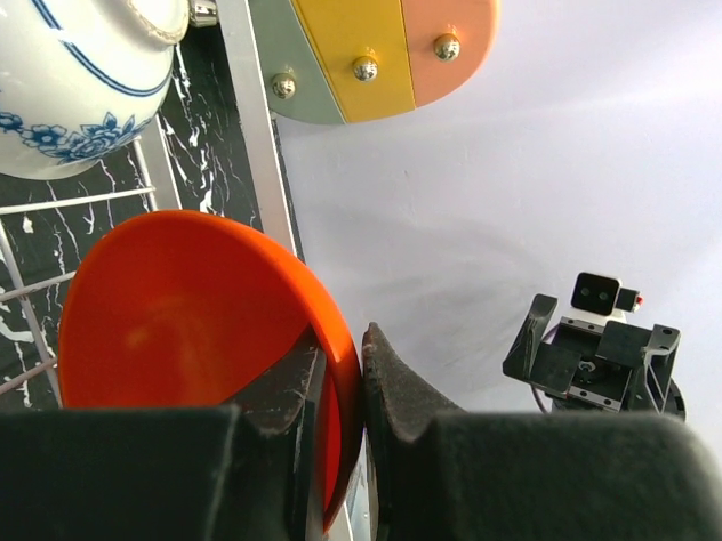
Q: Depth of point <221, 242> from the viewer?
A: 14.6cm, roughly.
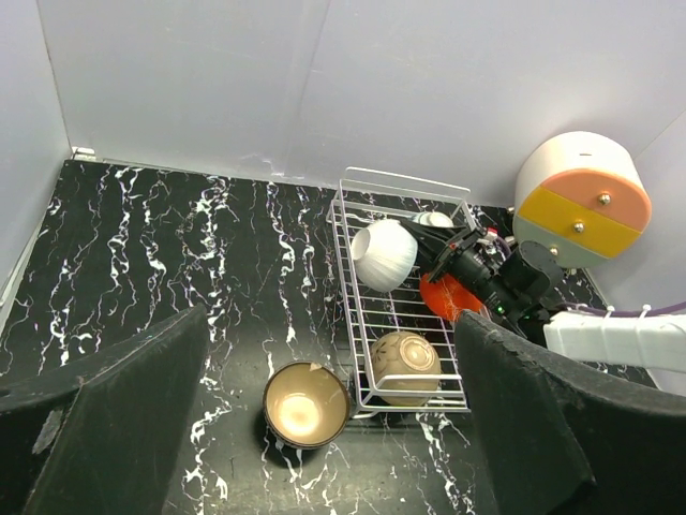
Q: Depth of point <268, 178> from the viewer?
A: 86.9cm, roughly.
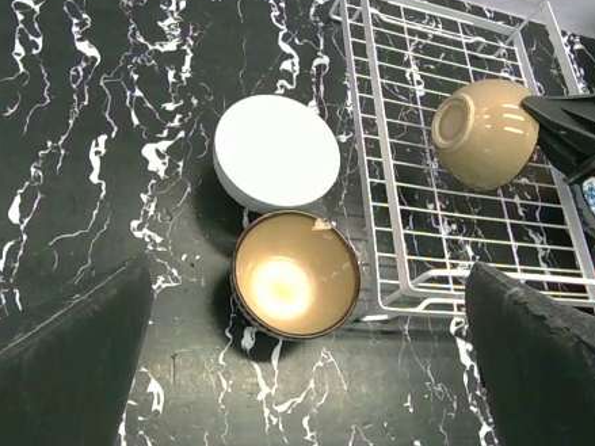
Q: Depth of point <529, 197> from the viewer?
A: 64.8cm, roughly.
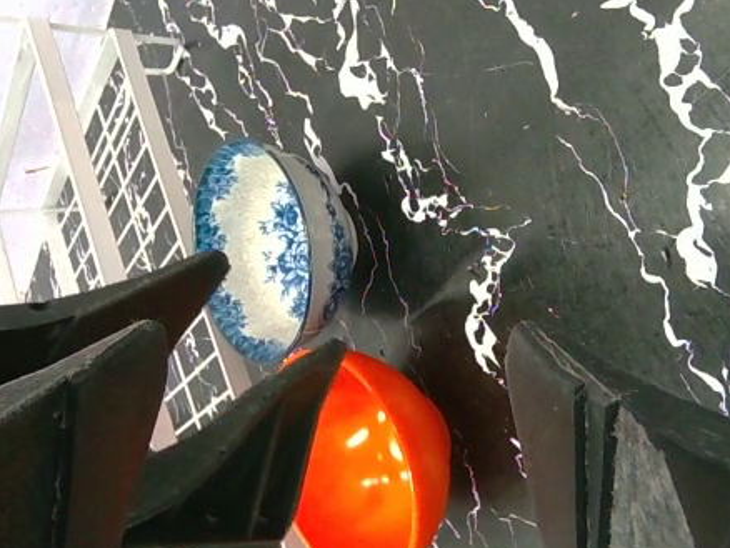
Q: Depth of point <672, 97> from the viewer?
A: 21.9cm, roughly.
